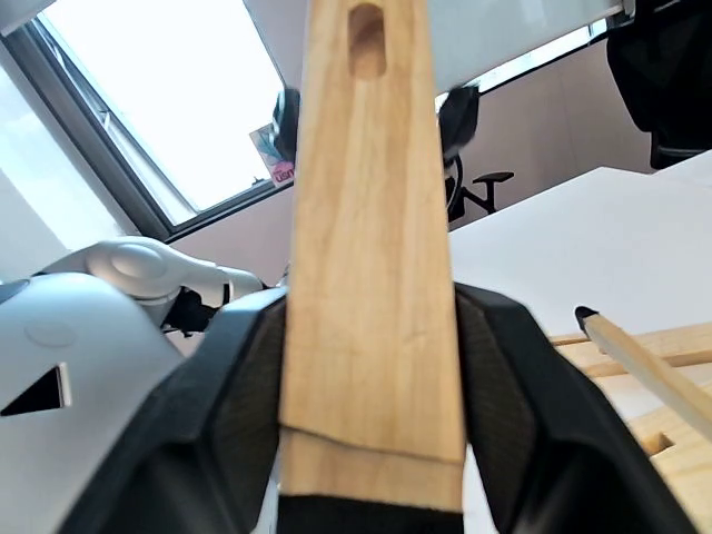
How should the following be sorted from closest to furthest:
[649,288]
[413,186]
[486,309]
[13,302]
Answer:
[486,309] → [413,186] → [13,302] → [649,288]

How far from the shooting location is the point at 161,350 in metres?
0.200

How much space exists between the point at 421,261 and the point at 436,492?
0.051m

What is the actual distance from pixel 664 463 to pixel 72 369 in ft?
1.245

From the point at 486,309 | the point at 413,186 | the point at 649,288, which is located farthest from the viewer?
the point at 649,288

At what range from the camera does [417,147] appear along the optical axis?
0.317 ft

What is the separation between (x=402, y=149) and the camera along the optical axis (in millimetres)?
97

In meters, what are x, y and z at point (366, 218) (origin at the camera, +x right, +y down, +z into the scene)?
(0.002, -0.018, 0.091)

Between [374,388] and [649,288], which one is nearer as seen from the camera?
[374,388]

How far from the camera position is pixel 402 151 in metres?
0.097

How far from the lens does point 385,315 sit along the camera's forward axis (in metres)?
0.081

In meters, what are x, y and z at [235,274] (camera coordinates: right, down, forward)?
(-0.133, -0.011, 0.358)

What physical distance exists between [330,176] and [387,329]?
0.155ft

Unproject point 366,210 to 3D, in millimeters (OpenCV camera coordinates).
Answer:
(2, -20, 92)

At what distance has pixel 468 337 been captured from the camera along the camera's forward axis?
0.246 feet

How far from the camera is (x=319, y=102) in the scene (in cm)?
10.3

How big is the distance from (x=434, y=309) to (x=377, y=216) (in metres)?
0.030

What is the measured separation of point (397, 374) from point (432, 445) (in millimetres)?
16

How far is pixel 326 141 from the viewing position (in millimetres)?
100

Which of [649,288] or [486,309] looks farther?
[649,288]

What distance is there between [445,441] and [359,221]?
0.186ft

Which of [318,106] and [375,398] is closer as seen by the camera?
[375,398]

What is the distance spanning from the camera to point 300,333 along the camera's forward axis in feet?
0.265
